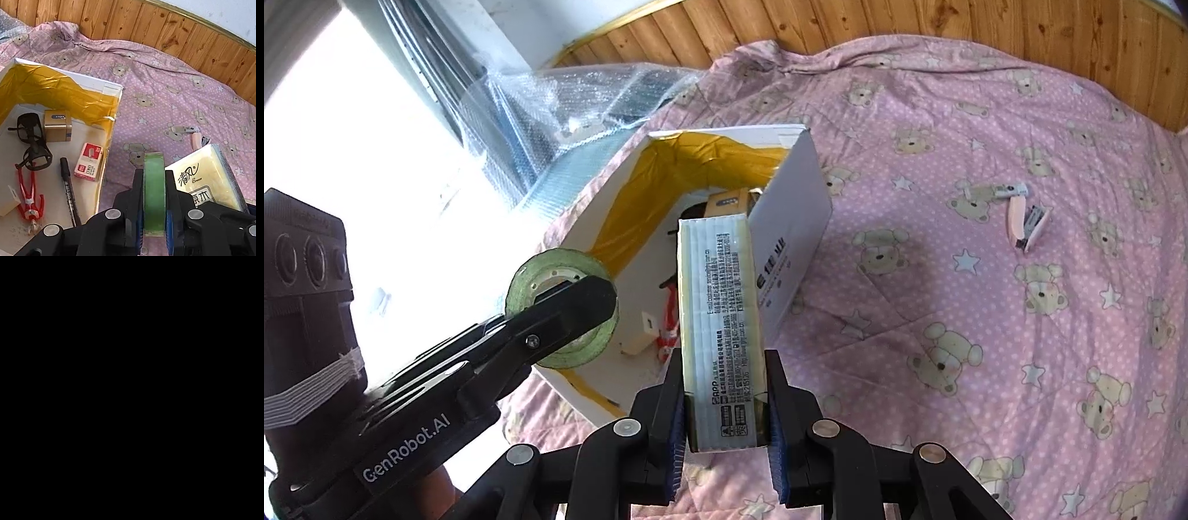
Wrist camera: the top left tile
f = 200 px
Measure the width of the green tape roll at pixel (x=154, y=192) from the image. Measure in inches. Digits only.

0.4

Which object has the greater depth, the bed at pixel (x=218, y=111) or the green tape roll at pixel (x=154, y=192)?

bed

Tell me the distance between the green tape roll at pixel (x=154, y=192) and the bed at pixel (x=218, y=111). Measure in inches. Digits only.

23.8

